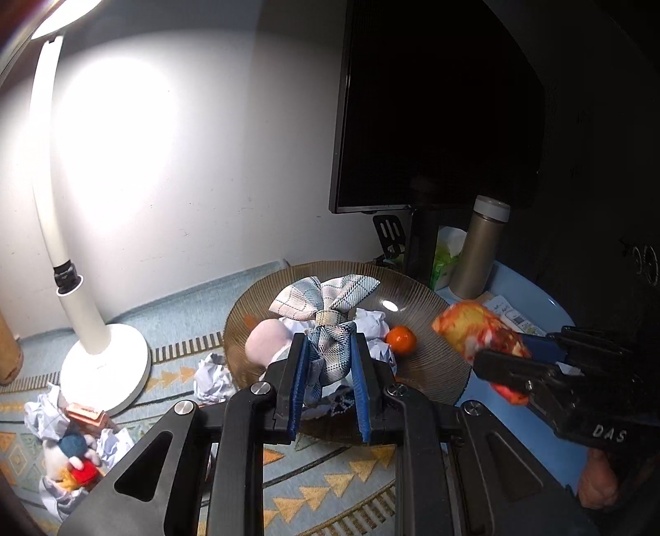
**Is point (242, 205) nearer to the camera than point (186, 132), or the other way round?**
Point (186, 132)

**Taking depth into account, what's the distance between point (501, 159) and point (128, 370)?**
743 mm

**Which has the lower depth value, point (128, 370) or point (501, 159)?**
Point (128, 370)

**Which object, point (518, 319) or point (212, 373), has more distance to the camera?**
Point (518, 319)

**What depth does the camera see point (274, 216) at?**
382 mm

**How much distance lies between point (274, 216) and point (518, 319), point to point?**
454 mm

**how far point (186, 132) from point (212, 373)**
289 mm

